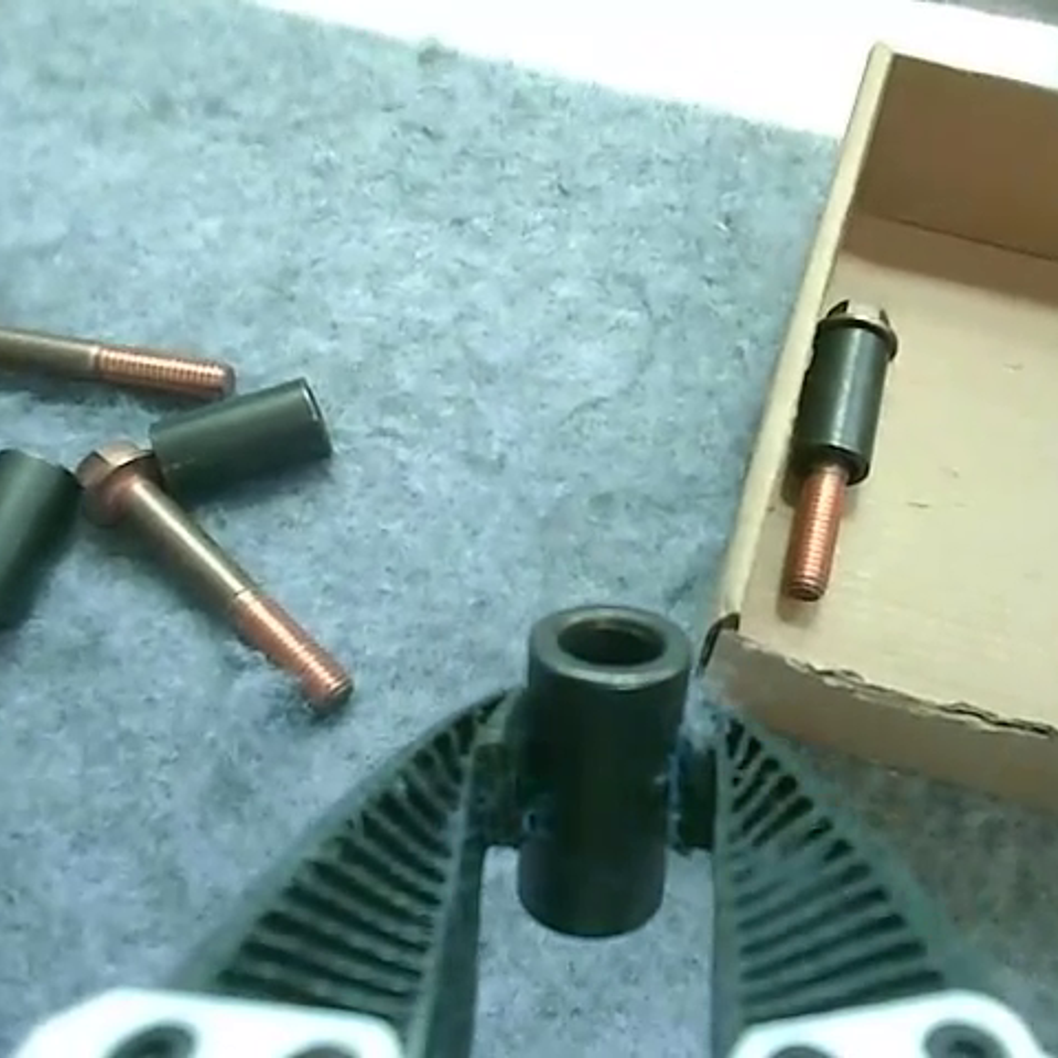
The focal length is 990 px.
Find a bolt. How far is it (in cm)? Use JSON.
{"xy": [115, 474], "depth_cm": 20.7}
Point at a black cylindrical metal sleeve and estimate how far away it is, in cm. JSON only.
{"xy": [596, 721], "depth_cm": 11.2}
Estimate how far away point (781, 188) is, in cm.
27.9
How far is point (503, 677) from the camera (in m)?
0.21
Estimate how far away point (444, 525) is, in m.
0.22
